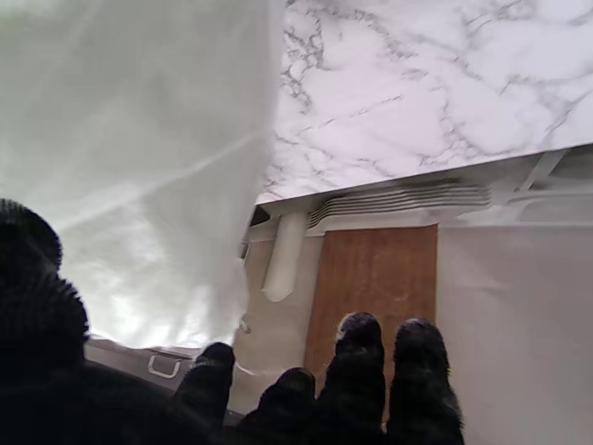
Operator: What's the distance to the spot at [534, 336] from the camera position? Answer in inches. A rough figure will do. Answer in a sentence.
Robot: The spot at [534, 336] sits 15 in from the camera.
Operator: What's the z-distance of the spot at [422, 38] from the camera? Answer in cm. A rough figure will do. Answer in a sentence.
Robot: From where the picture was taken, the spot at [422, 38] is about 28 cm away.
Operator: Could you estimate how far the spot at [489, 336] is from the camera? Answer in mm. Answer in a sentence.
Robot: The camera sees the spot at [489, 336] at a depth of 387 mm.
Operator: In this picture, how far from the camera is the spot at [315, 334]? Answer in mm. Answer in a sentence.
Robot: Relative to the camera, the spot at [315, 334] sits at a depth of 471 mm.
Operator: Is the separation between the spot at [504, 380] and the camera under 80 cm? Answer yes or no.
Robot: Yes
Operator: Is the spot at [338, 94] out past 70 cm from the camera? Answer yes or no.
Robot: No
